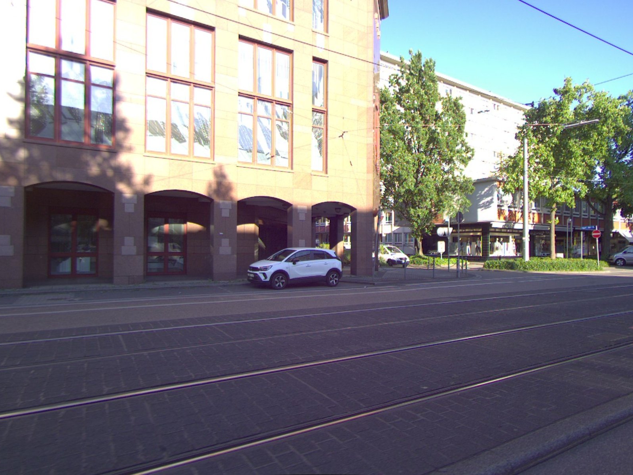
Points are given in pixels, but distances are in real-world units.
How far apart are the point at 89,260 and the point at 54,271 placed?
4.78 ft

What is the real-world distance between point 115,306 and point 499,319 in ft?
26.7

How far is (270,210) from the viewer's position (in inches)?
912

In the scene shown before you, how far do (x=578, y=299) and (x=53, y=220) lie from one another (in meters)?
19.0

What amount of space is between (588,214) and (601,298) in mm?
47550

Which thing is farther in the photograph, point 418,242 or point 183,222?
point 418,242

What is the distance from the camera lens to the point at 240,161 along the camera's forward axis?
1697 cm

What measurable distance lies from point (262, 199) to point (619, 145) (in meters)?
41.8

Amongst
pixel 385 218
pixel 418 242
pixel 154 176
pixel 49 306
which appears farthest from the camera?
pixel 385 218

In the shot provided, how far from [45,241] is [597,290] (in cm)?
2056

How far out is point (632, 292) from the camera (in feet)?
37.7

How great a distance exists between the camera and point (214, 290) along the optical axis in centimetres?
1251

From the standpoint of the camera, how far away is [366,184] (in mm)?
20354

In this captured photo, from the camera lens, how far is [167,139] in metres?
15.8

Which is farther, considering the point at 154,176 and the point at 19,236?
the point at 154,176

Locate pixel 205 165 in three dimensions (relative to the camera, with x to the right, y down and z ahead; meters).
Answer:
(-4.60, -2.86, 16.24)

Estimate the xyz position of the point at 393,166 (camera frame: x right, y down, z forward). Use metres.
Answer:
(7.16, -6.36, 36.07)

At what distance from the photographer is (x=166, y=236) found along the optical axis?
1870cm

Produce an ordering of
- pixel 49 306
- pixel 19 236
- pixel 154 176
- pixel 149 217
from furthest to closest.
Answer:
pixel 149 217 → pixel 154 176 → pixel 19 236 → pixel 49 306

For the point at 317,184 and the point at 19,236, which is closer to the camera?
the point at 19,236

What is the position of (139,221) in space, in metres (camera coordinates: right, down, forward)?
(-6.80, -0.60, 14.98)

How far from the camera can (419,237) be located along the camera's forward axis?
134ft

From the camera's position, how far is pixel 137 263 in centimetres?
1491
